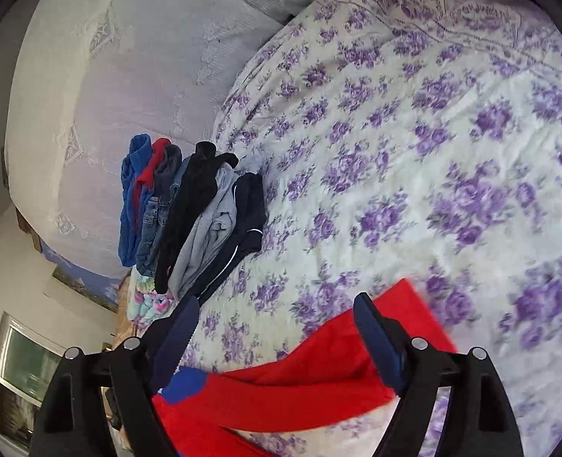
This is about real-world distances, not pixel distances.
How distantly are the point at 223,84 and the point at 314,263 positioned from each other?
52.3 cm

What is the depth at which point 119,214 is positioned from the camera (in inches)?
32.44

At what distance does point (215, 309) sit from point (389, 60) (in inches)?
20.67

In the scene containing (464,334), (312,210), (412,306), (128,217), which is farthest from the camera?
(128,217)

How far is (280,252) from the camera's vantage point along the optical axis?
298 mm

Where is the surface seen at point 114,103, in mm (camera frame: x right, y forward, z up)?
(-524, 516, 401)

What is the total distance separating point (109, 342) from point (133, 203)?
1.840 metres

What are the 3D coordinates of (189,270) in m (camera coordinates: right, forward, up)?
(-0.166, 0.393, -0.076)

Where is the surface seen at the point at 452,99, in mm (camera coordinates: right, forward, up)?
(190, 175, 144)

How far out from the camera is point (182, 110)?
0.570 metres

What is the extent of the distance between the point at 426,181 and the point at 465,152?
4.9cm

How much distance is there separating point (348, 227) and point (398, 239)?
62 millimetres

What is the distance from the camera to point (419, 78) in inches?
8.94

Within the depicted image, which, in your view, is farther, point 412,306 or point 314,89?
point 314,89

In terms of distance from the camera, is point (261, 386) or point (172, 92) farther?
point (172, 92)

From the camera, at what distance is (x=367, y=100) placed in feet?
0.986

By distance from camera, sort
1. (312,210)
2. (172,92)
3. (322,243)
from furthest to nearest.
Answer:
1. (172,92)
2. (312,210)
3. (322,243)

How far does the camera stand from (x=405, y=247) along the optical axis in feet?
0.567

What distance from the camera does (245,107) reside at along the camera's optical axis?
1.645ft

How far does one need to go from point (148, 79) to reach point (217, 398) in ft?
2.456

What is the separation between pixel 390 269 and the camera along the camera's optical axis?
17.5 centimetres

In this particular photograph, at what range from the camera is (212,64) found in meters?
0.462

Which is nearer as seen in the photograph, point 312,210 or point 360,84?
point 312,210
